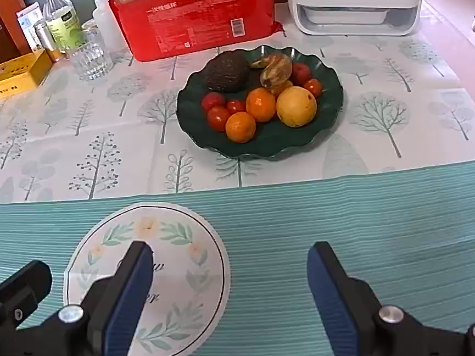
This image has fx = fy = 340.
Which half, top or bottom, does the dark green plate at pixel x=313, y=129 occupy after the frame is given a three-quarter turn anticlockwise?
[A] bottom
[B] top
[A] bottom
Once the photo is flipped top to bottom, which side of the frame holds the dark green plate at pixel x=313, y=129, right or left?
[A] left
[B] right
[B] right
